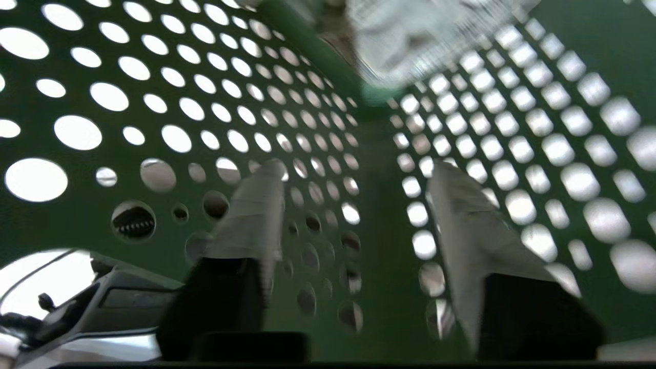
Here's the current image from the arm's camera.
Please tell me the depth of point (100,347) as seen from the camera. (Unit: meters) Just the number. 0.373
